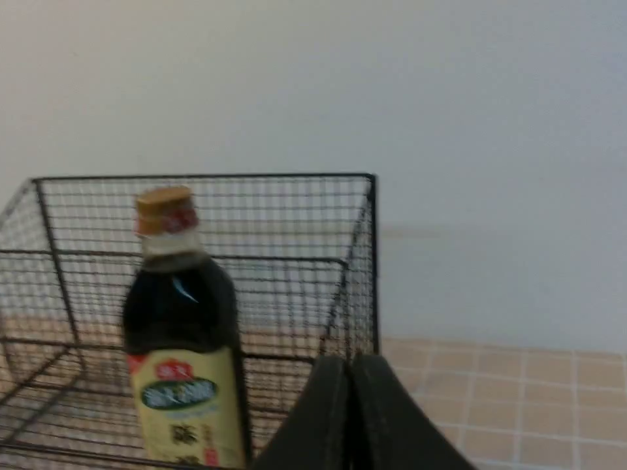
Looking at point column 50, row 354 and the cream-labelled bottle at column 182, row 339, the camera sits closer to the cream-labelled bottle at column 182, row 339.
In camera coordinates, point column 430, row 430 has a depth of 3 inches.
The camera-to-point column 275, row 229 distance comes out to 27 inches.
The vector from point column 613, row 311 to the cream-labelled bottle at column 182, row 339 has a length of 18 inches.
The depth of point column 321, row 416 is 3 inches.
